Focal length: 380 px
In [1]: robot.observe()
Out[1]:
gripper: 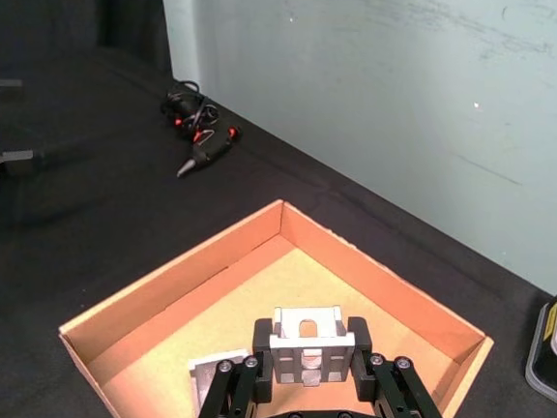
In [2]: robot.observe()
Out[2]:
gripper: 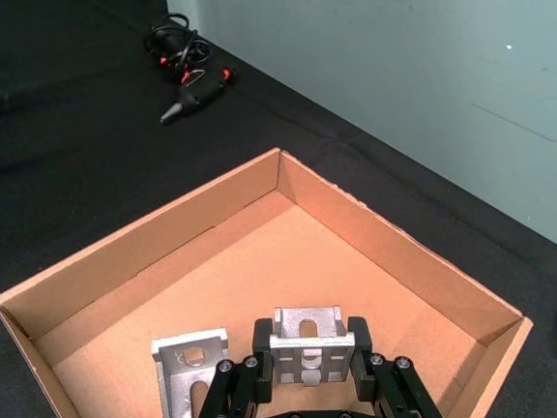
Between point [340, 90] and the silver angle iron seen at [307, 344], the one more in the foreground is the silver angle iron seen at [307, 344].
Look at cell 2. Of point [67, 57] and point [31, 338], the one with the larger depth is point [67, 57].
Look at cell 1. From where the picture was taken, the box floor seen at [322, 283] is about 33 cm away.
